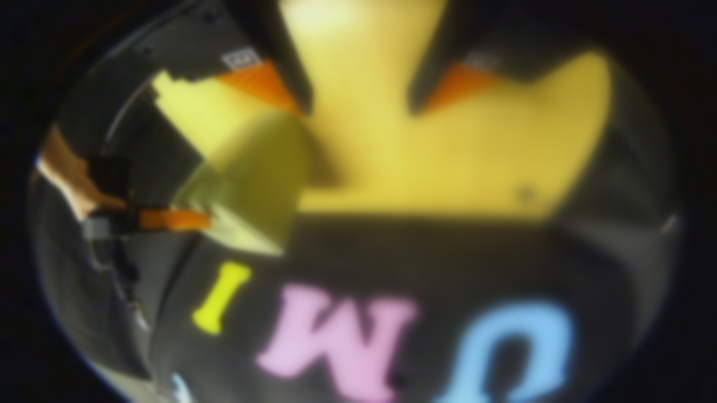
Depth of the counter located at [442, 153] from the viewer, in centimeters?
43.0 cm
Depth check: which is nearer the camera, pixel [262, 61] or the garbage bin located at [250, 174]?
pixel [262, 61]
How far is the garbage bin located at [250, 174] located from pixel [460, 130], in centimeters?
38.1 cm
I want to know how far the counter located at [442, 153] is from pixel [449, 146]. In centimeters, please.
2.7 cm
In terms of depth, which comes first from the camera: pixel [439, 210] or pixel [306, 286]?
pixel [306, 286]
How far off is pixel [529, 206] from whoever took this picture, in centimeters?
49.3 cm
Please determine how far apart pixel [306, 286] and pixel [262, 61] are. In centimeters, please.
53.2 cm
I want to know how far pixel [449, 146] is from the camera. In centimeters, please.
40.9 cm
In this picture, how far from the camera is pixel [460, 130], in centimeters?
36.8 cm
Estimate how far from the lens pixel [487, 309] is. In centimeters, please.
35.2 cm
